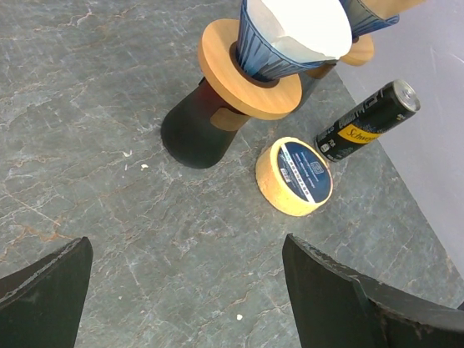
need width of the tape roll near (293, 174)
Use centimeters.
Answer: 10.3cm
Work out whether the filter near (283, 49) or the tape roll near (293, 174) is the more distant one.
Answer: the tape roll
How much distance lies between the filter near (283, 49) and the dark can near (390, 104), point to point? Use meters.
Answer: 0.268m
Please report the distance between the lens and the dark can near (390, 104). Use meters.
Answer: 0.479m
